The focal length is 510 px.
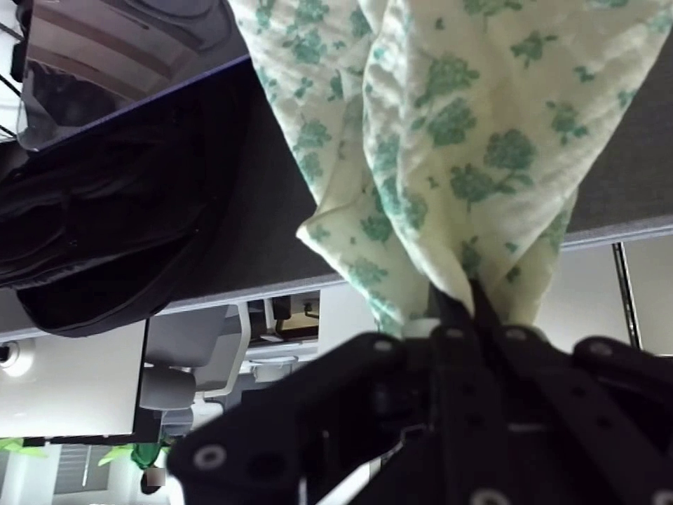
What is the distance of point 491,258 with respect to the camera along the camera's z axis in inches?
6.25

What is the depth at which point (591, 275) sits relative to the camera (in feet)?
2.374

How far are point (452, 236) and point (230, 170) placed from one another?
53.4 cm

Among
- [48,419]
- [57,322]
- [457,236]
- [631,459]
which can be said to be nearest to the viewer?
[631,459]

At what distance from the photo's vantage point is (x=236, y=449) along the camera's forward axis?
8.8 cm

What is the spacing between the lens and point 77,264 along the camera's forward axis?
56.2 cm

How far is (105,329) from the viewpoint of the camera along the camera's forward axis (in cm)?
61.9

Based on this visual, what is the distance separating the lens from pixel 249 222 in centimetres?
66.7

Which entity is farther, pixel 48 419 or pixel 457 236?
pixel 48 419

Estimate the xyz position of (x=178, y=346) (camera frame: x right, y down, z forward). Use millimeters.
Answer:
(-649, 386, 2159)

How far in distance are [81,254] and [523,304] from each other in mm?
514

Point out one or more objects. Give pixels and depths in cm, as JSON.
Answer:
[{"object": "towel", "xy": [474, 141], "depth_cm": 15.6}]

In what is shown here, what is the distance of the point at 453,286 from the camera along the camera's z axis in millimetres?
151

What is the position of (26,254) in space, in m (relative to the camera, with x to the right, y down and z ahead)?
(-0.340, 0.003, 0.586)

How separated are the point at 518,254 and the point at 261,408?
0.316 ft

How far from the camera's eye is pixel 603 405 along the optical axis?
9.1 cm

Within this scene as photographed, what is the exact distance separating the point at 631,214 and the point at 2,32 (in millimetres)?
898

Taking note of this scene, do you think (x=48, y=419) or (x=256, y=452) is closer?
(x=256, y=452)
